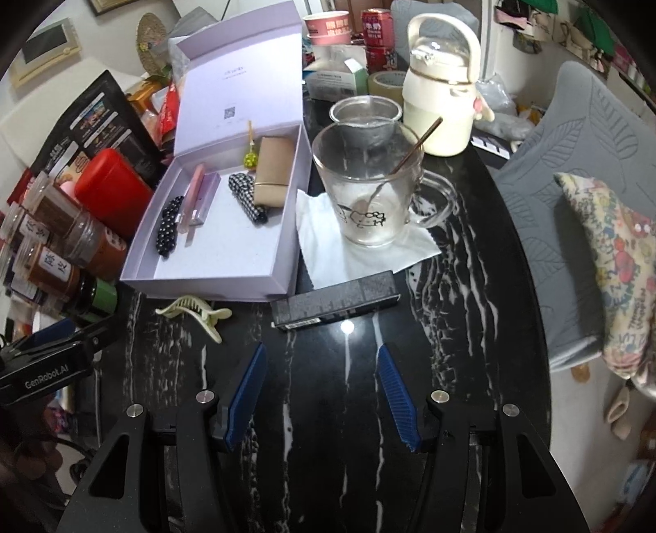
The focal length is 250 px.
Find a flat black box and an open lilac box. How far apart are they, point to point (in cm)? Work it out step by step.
Flat black box: pixel (334, 301), depth ≈ 22.1 cm
Open lilac box: pixel (213, 282), depth ≈ 22.0 cm
Difference in the image plane ≈ 11.3 cm
Depth difference = 22.1 − 22.0 = 0.1 cm
Straight-line distance = √(difference in the image plane² + depth difference²) = √(11.3² + 0.1²) = 11.3 cm
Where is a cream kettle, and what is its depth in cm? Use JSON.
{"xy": [443, 82], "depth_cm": 18.6}
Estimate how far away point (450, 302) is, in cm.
21.7
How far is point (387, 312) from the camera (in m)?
0.227
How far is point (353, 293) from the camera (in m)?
0.220
